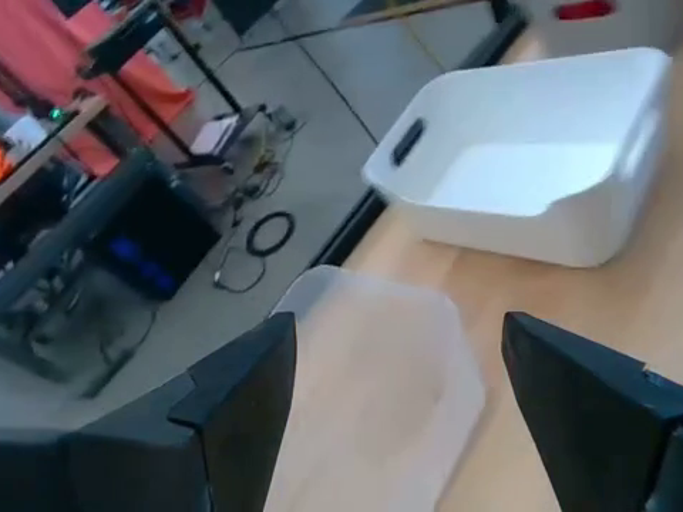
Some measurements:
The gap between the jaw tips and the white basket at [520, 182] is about 33.0 centimetres.
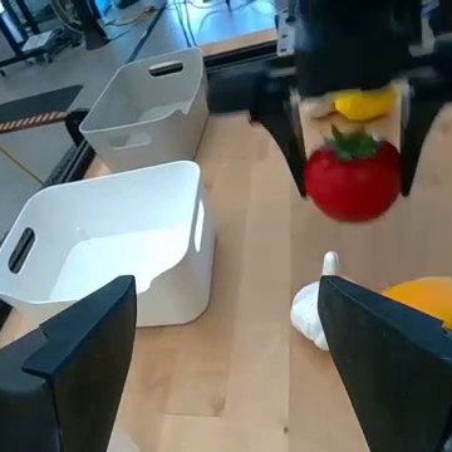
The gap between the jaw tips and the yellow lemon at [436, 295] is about 21.0 centimetres.
